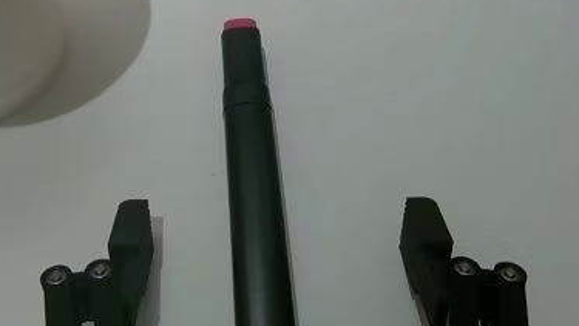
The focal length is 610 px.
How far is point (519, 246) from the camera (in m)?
0.179
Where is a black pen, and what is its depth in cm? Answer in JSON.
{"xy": [261, 271], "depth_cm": 16.0}
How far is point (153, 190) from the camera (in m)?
0.188
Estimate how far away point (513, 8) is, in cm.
23.0
